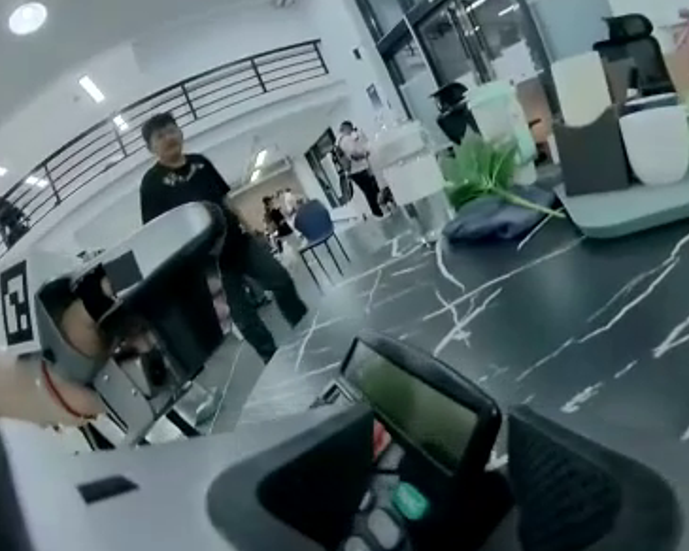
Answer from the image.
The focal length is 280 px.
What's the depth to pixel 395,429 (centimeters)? 11.5 centimeters
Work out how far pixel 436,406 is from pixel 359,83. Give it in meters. 5.224 meters
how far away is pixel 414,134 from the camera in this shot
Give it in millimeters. 360 millimeters
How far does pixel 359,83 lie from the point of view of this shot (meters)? 4.232 meters
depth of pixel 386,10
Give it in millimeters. 3309 millimeters
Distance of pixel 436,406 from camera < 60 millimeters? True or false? false
